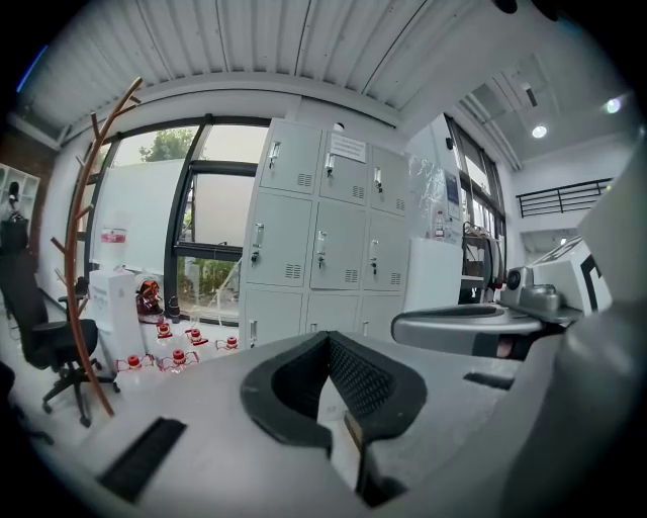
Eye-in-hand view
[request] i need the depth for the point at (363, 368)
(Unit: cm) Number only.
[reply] 6.4
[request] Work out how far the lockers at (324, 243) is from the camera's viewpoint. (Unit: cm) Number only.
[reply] 73.3
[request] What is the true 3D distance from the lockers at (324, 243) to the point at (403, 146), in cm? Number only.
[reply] 168.1
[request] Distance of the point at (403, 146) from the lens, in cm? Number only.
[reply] 143.3
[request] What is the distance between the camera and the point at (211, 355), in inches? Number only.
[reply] 27.5
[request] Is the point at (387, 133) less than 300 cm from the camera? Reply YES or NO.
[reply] YES
